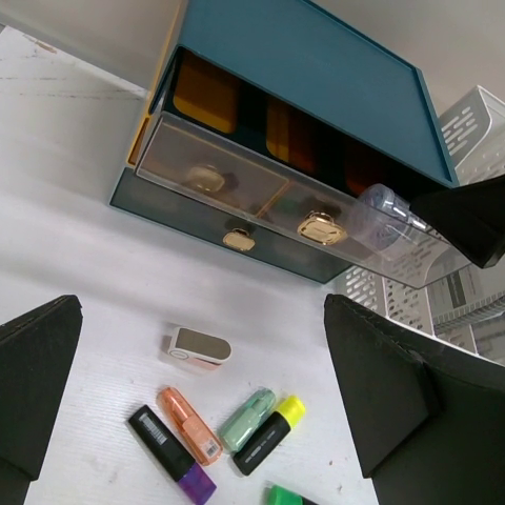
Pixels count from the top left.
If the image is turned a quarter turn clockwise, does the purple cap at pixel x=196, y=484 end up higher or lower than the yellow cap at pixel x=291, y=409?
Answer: higher
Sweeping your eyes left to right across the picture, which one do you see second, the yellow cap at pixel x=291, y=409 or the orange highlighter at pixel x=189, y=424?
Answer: the yellow cap
